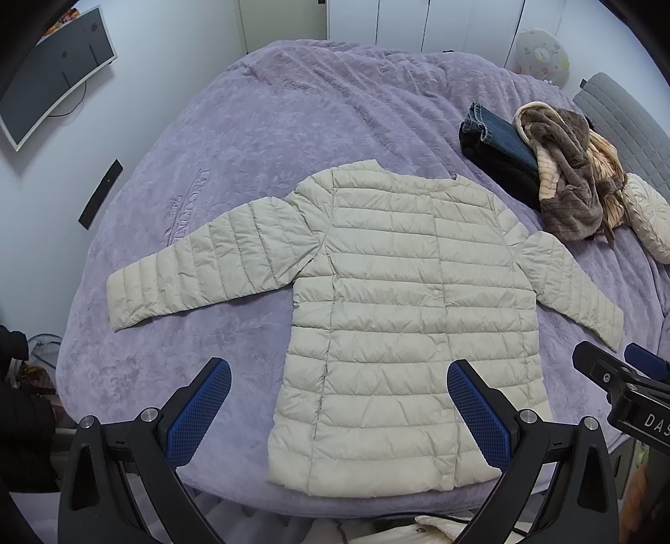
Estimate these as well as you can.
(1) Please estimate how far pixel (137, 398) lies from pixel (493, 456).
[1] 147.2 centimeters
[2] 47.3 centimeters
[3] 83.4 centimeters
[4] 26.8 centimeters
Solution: 2
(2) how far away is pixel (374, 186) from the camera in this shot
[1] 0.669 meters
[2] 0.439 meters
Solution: 2
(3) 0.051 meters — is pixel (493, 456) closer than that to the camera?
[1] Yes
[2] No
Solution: 2
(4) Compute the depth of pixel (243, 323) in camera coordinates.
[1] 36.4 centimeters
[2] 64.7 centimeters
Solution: 1
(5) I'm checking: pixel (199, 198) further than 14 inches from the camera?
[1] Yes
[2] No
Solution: 1
